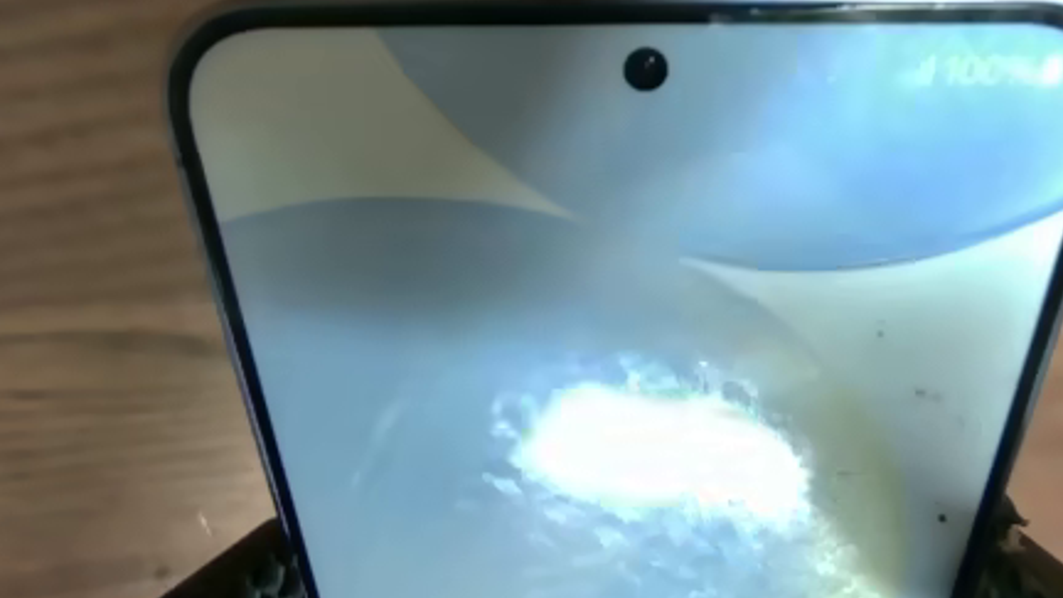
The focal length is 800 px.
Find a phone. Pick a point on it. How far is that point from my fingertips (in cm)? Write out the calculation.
Where the fingertips would meet: at (594, 565), depth ≈ 9.5 cm
Phone: at (640, 242), depth ≈ 6.6 cm
Forward = object depth - fingertip depth = 6.6 - 9.5 = -2.9 cm
Right of the fingertips ≈ 0.4 cm
Down from the fingertips ≈ -3.7 cm
Distance = √(forward² + right² + down²) = √((-2.9)² + 0.4² + (-3.7)²) = 4.7 cm
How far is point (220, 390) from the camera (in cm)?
17.1
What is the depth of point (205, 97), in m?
0.060
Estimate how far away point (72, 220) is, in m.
0.145
